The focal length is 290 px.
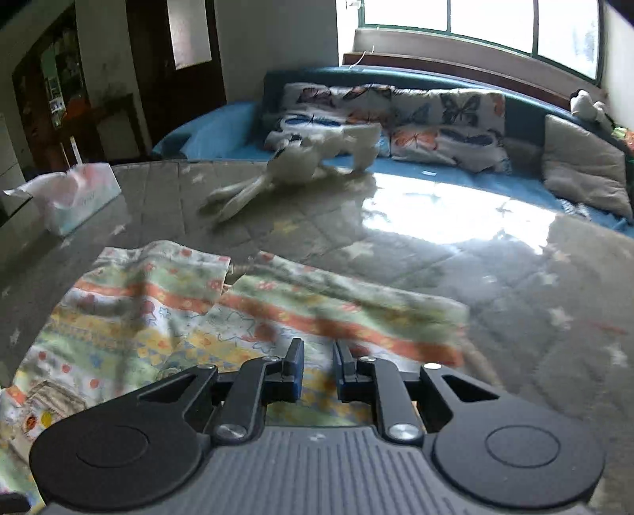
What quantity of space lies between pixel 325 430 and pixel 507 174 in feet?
4.86

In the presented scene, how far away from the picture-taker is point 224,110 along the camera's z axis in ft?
4.28

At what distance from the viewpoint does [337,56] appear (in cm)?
134.6

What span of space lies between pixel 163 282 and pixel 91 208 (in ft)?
0.86

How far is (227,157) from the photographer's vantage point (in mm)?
1259

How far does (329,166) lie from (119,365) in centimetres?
29.5

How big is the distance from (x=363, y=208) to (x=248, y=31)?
1812 millimetres

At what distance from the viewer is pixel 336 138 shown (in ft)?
1.06

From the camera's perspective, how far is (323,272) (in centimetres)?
22.4

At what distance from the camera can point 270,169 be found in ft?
1.01

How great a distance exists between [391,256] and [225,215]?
0.544ft

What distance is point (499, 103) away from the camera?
3.499ft

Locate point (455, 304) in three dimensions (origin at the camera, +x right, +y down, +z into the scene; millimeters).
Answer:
(92, 20, 180)

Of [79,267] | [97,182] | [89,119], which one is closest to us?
[79,267]

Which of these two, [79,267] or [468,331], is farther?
[79,267]

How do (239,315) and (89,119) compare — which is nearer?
(239,315)

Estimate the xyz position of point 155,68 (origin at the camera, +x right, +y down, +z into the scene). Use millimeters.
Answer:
(-1359, -1737, 1749)

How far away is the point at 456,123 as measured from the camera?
3.822 feet

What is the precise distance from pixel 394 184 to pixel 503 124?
51.85 inches

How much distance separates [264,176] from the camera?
0.987 ft

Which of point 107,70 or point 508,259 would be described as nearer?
point 508,259

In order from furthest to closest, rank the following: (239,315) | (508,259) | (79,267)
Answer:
(79,267)
(508,259)
(239,315)

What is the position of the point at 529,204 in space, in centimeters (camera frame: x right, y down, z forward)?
(27.1, -8.9, 29.5)
